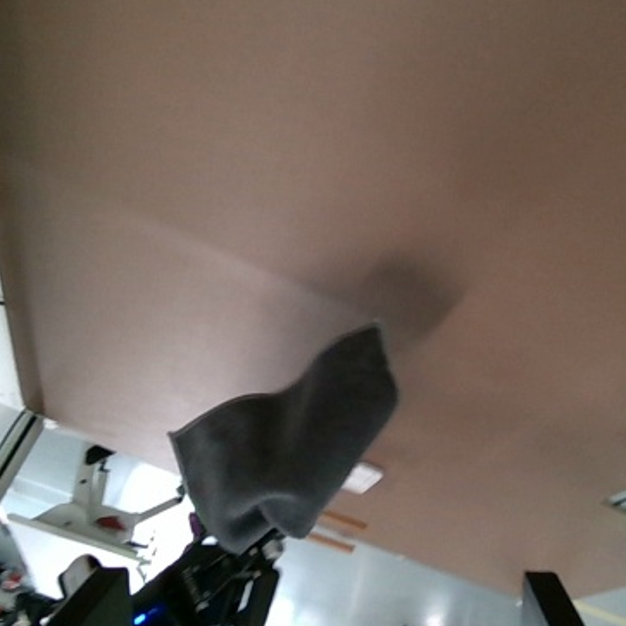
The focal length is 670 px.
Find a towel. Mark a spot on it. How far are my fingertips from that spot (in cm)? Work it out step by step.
Where the fingertips would meet: at (333, 583), depth ≈ 16.4 cm
Towel: at (262, 459), depth ≈ 59.9 cm
Ahead = object depth − fingertip depth = 59.9 − 16.4 = 43.5 cm
Right of the fingertips ≈ -9.1 cm
Down from the fingertips ≈ 4.7 cm
Total distance = √(ahead² + right² + down²) = √(43.5² + (-9.1)² + 4.7²) = 44.7 cm
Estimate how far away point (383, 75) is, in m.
0.512
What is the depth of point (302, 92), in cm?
54.4
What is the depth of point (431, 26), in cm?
47.2
